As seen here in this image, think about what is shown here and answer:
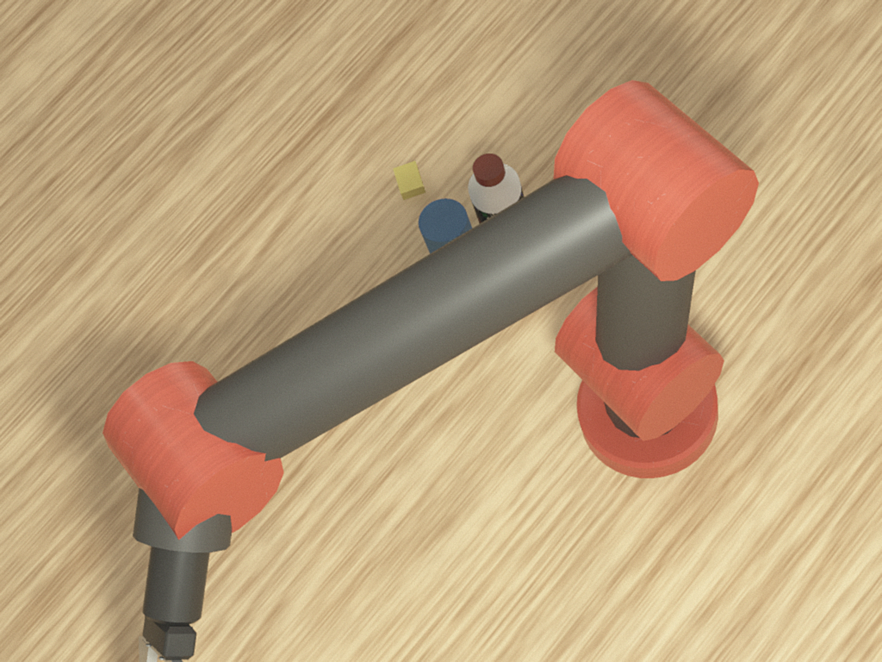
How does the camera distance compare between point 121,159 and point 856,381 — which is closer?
point 856,381

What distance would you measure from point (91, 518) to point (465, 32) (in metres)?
0.658

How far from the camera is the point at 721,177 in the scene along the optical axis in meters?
0.940

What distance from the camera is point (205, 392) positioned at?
1079 millimetres

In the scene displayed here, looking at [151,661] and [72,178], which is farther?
[72,178]

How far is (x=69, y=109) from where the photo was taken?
5.344 ft

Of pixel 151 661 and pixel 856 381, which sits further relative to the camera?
pixel 856 381

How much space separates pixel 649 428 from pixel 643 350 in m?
0.090

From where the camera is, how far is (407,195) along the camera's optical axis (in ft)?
4.850

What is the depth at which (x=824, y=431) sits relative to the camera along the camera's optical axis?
128.6 centimetres

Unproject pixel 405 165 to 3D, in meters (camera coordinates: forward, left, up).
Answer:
(1.486, 0.038, 0.174)

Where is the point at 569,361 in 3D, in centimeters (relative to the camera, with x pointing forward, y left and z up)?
(121.0, -11.0, -2.6)

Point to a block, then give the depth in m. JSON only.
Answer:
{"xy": [409, 180], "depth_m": 1.477}

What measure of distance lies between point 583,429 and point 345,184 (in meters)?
0.399

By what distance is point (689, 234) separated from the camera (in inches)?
38.09

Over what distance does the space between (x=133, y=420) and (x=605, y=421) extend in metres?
0.444

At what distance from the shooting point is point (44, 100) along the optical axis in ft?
5.389

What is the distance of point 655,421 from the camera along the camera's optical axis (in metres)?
1.185
